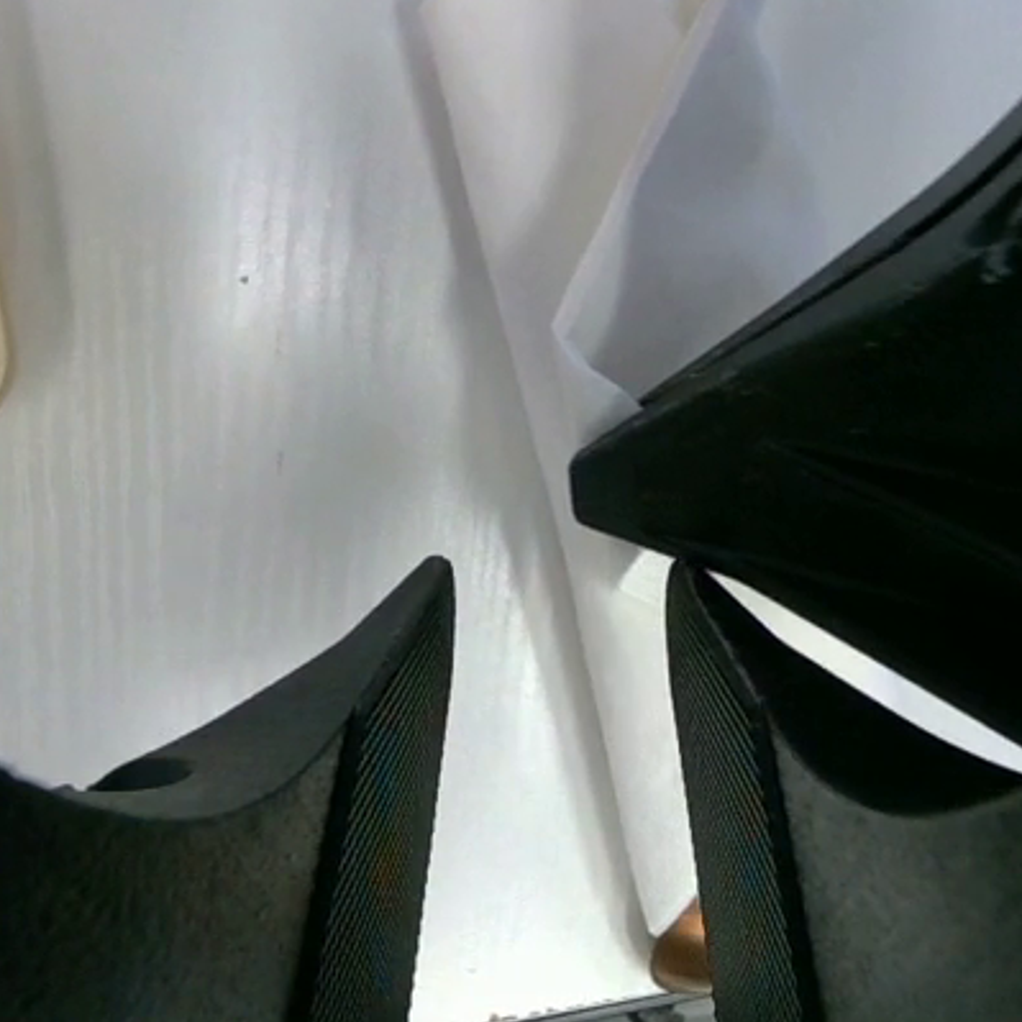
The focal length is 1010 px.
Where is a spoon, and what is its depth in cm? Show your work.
Location: (682, 954)
Edges: (681, 915), (681, 992)
Size in the image = 992 - 915 = 77 px
True size ≈ 1.7 cm
Distance = focal length · true size / size in the image = 1010 · 1.7 / 77 = 22.3 cm
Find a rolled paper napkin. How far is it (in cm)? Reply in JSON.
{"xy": [577, 208], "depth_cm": 18.7}
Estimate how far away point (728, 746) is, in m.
0.100
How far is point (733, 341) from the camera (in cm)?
13.4
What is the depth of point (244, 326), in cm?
17.1
